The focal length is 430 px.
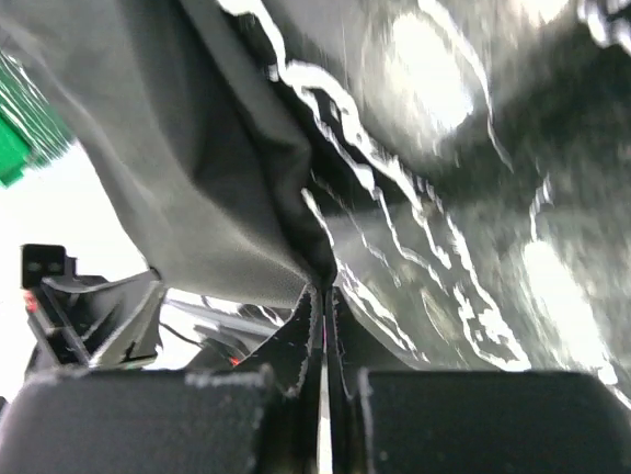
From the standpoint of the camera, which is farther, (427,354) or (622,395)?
(427,354)

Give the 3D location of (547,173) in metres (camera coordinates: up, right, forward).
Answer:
(0.015, 0.054, 0.097)

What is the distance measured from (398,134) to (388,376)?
96 mm

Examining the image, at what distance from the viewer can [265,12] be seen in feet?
0.399

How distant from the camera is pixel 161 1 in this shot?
0.142 m

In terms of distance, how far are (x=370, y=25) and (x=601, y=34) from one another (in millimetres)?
49

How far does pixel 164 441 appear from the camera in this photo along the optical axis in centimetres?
3.2

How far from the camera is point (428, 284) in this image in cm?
16.2

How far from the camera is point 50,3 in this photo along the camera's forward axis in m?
0.180

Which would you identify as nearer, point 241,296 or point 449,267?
point 449,267

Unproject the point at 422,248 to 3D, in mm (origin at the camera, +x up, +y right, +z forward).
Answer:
(-4, 37, 148)

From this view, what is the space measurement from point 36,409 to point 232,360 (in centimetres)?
57.2

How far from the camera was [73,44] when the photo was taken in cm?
18.6

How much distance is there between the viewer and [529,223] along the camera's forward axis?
110 millimetres

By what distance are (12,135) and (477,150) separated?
637mm

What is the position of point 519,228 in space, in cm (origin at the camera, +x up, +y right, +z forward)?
(0.2, 5.5, 11.3)

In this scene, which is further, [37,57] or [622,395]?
[37,57]

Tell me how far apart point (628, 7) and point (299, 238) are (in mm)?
133

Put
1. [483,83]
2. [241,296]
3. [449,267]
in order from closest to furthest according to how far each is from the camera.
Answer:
[483,83] < [449,267] < [241,296]

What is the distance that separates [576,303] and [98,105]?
0.700 feet

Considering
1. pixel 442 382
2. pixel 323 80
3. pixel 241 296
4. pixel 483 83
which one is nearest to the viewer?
pixel 442 382

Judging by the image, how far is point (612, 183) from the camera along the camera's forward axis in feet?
0.288

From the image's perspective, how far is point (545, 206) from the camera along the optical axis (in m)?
0.103
